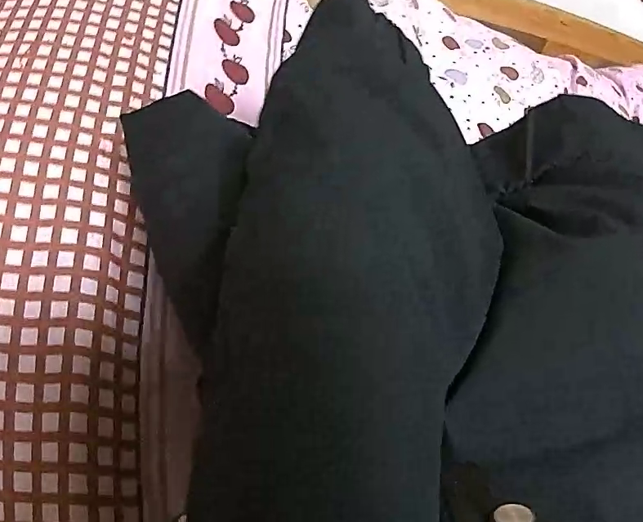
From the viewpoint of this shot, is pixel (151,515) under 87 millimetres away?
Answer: no
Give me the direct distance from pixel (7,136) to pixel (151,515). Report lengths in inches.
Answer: 5.8 inches
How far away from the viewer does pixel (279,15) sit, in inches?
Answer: 12.0 inches
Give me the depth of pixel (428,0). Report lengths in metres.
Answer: 0.444 metres
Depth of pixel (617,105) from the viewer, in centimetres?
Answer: 47.8 centimetres
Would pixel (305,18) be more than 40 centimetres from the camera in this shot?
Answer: no
